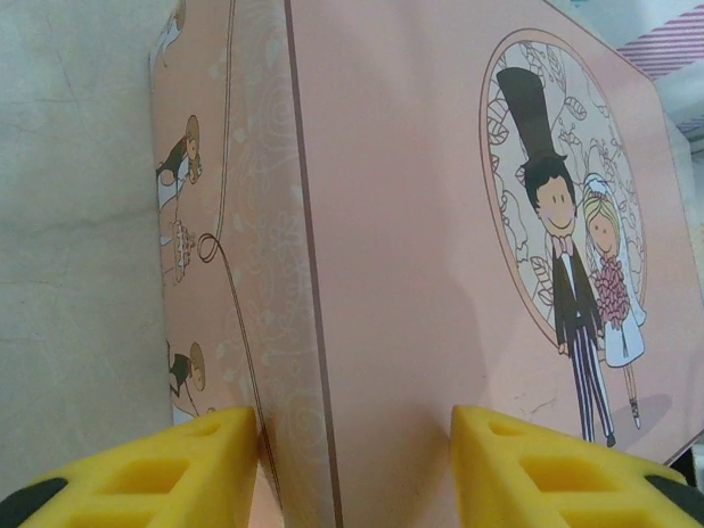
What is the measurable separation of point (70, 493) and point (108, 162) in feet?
0.360

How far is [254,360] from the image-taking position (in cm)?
9.5

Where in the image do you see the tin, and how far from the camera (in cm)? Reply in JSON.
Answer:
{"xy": [401, 216], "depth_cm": 10.0}

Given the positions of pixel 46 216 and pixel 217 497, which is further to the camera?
pixel 46 216

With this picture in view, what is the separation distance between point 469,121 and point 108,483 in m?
0.114

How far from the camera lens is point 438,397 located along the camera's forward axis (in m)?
0.098

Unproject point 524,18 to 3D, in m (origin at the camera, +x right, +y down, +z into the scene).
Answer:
(0.059, -0.084, 0.151)

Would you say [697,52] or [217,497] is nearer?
[217,497]

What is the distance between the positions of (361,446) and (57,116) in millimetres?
130

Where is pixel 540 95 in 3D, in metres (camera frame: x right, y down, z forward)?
(0.064, -0.057, 0.150)

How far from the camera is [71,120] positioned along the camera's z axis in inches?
5.33

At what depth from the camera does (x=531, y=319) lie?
126 millimetres

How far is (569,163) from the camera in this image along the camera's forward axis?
0.513 ft

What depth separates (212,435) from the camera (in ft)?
0.252

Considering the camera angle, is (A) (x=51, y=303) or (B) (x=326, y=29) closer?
(B) (x=326, y=29)

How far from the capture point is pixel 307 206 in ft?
0.278

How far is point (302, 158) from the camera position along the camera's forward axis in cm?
8.6
